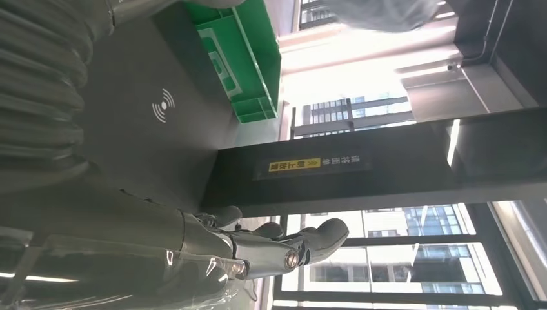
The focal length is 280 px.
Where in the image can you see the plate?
(161,106)

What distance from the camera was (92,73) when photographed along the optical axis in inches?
12.25
